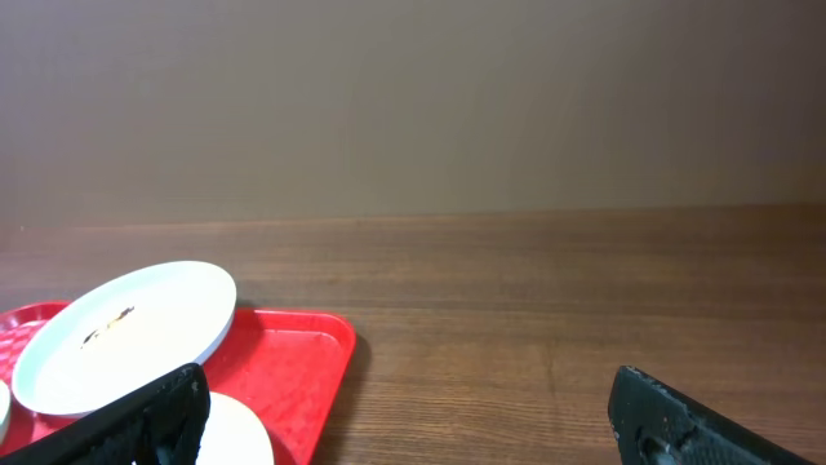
### Check the distance from my fingertips to the back plate at (123, 332). Use a full sentence.
From the fingertips, the distance to the back plate at (123, 332) comes to 16.7 inches.

